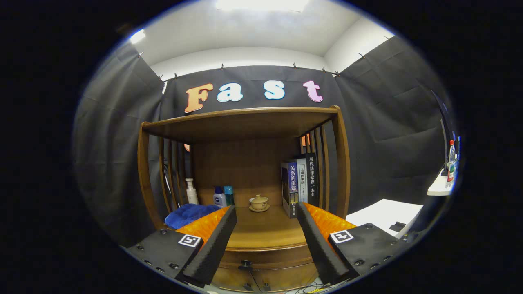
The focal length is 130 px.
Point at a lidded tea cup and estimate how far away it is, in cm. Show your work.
Pixel: (258, 202)
Opposite edges: (249, 202), (269, 204)
Apparent size = √((269 - 249)² + (204 - 202)²) = 20 px
Physical size ≈ 9.0 cm
Distance from the camera = focal length · physical size / apparent size = 130 · 9.0 / 20 = 58.5 cm
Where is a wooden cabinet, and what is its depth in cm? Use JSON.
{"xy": [341, 163], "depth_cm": 31.2}
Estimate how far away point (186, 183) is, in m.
0.532
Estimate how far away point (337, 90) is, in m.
1.178
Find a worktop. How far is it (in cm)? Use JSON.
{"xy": [265, 232], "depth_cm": 36.7}
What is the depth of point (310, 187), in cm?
46.8
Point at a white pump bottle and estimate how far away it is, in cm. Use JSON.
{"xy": [190, 191], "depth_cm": 52.1}
